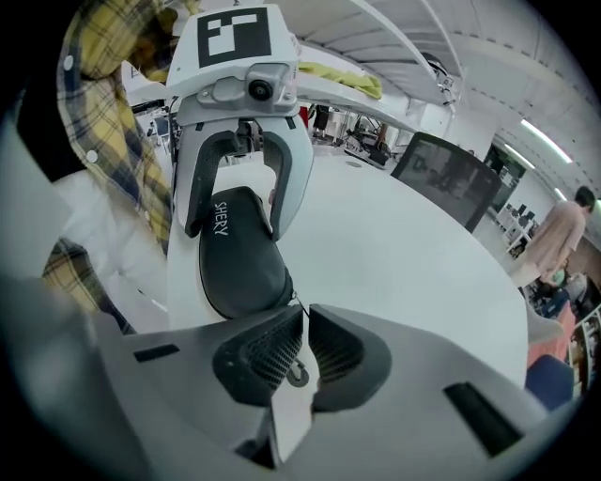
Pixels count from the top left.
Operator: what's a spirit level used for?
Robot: it's used to check whether a surface is perfectly horizontal or vertical.
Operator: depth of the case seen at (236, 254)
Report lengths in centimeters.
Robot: 10.9 centimetres
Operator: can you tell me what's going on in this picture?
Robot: two grippers are at a white table with a black case that says shery on it, in a busy room with a person standing off to the right.
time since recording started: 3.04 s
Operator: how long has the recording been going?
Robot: it's been going for 3.04 seconds.
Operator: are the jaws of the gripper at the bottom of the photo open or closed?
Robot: nearly closed
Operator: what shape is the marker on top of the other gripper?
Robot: a square
